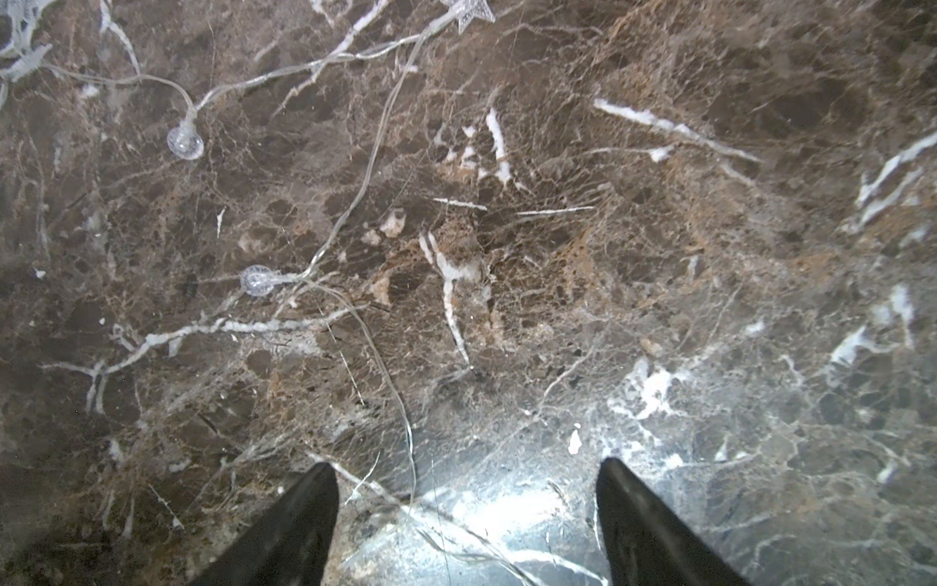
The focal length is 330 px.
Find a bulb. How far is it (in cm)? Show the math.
Pixel: (183, 141)
Edge pixels: (176, 127), (194, 159)
Size in pixels = √((194 − 176)² + (159 − 127)²) = 37 px
True size ≈ 2.3 cm
Depth = focal length × true size ÷ size in pixels = 330 × 2.3 ÷ 37 = 20.5 cm
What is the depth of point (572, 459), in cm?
17.1
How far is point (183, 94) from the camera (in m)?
0.205
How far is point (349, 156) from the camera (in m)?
0.190
